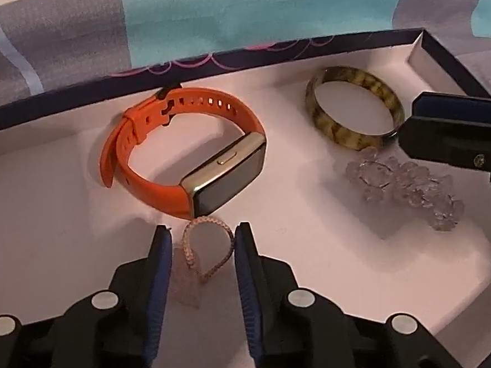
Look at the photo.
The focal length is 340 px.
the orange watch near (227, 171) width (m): 0.07
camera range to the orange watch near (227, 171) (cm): 13
